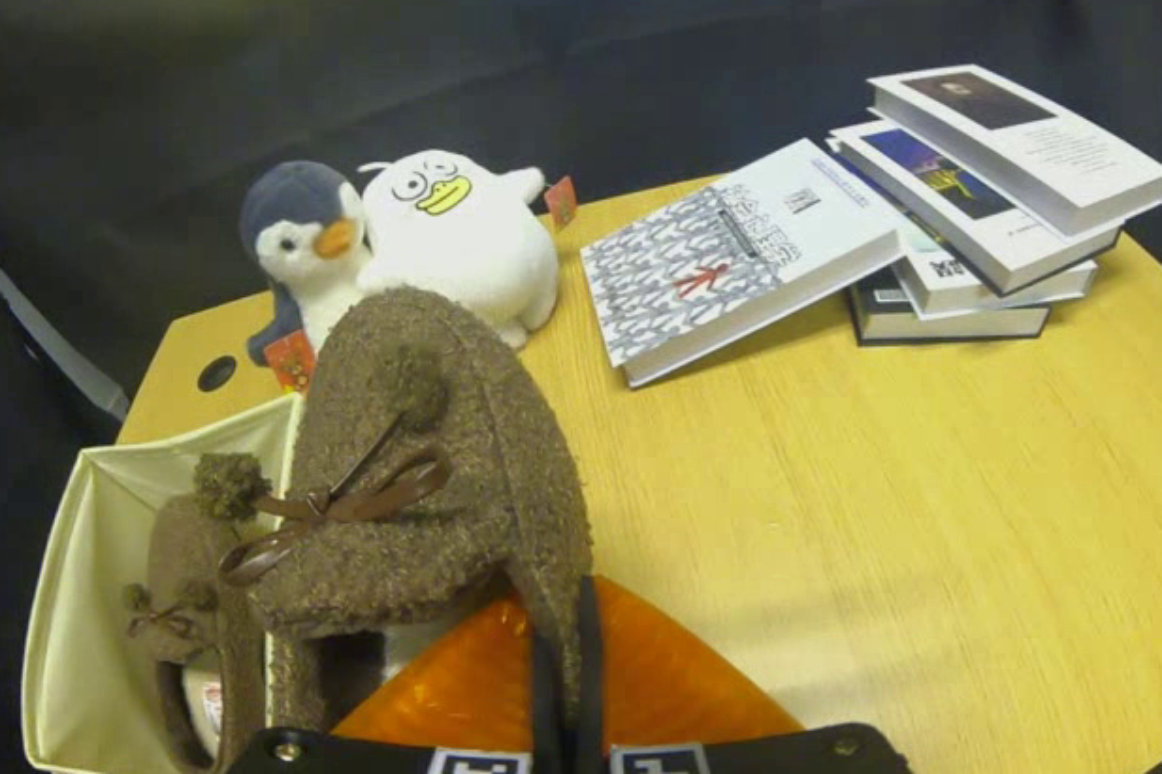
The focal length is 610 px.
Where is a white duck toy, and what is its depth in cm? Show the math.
Pixel: (452, 230)
Edge pixels: (371, 245), (553, 252)
Apparent span = sqrt((553 - 371)^2 + (252 - 245)^2) = 182 px
Real span: about 14.6 cm
Depth = focal length * real span / apparent span = 610 * 14.6 / 182 = 48.9 cm
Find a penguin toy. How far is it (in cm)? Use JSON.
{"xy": [302, 215], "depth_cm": 39.4}
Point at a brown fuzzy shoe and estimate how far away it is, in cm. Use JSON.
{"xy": [479, 513], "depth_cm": 13.7}
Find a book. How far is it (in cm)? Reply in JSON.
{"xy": [722, 262], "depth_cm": 45.6}
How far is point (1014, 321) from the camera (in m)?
0.38
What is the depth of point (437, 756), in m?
0.06
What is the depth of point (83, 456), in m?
0.28
